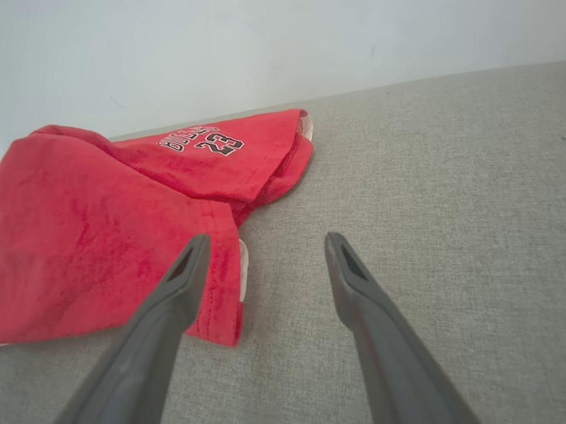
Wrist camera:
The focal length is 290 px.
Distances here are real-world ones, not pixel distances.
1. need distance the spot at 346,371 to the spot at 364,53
Roughly 469 mm.
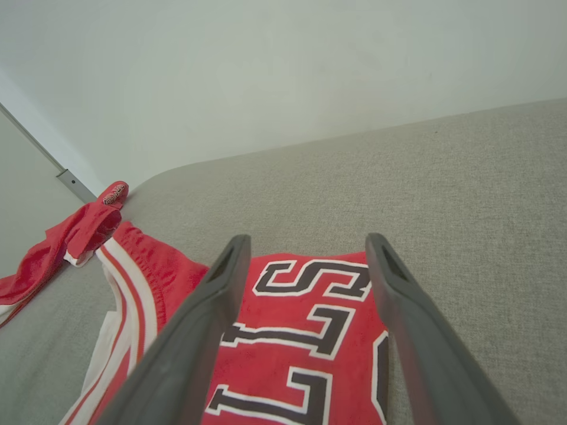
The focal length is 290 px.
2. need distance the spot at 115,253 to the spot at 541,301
Roughly 256 mm.
